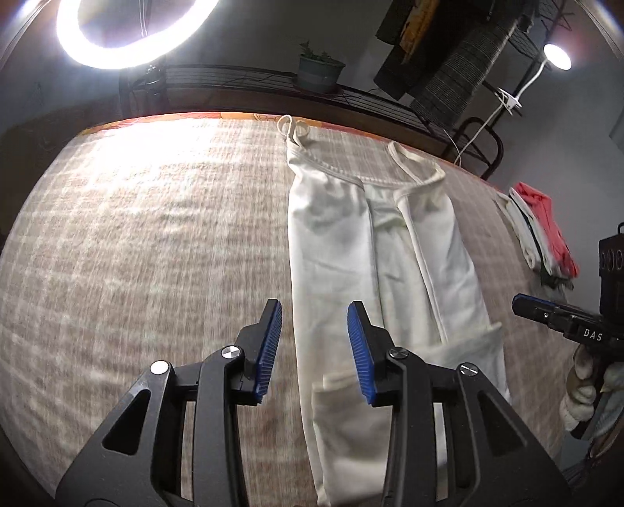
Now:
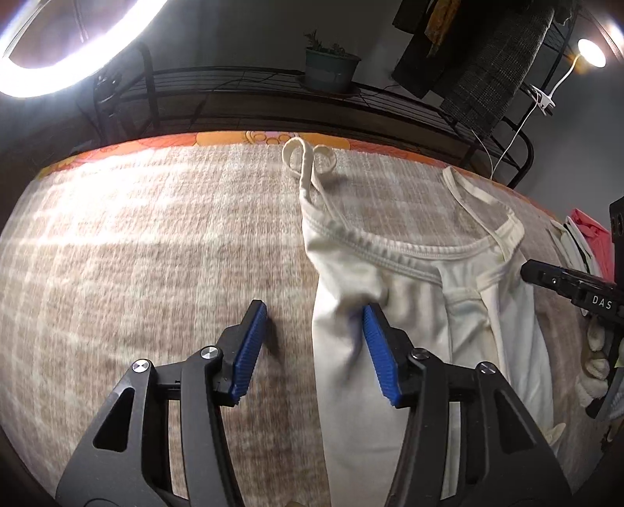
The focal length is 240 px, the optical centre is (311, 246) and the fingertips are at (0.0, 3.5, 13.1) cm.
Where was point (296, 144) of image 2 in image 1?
[287, 119]
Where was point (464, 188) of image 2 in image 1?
[403, 154]
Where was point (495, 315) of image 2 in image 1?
[409, 222]
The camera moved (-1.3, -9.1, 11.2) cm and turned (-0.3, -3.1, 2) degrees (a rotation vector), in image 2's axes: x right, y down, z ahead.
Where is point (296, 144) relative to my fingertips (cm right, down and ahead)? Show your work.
Same point in image 1: (287, 119)
Lens distortion: too large to triangulate
Depth by eye ~ 20.6 cm
Right of the camera ~ -1.4 cm
Down from the camera ~ -9.4 cm
From the fingertips = (right, down, depth) - fingertips = (-1.4, -9.4, 20.6) - (0.0, 3.5, 13.1) = (-1.4, -12.9, 7.5) cm
Is that point where the fingertips would close? no
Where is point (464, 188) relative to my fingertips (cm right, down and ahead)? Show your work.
Same point in image 1: (403, 154)
Lens distortion: too large to triangulate
Depth by eye ~ 24.2 cm
Right of the camera ~ 18.5 cm
Down from the camera ~ -7.1 cm
From the fingertips = (right, down, depth) - fingertips = (18.5, -7.1, 24.2) - (0.0, 3.5, 13.1) = (18.5, -10.6, 11.1) cm
Is that point where the fingertips would close? no
